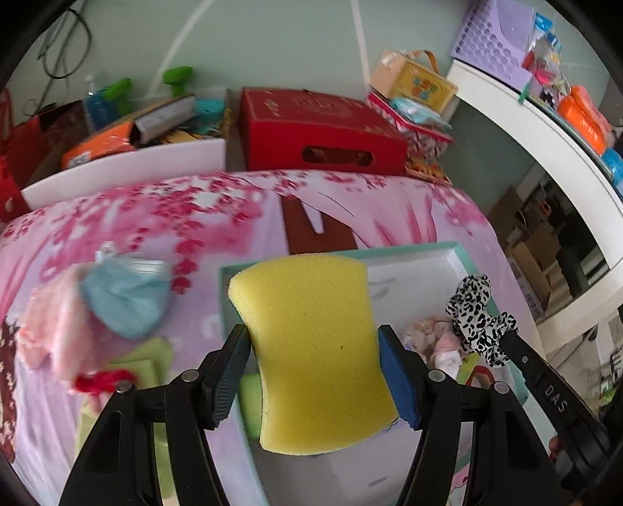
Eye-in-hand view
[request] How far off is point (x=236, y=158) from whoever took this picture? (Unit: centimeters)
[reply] About 39.6 centimetres
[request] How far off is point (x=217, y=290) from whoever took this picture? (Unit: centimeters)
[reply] About 20.3 centimetres
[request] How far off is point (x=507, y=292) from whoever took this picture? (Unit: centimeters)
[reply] About 28.9 centimetres
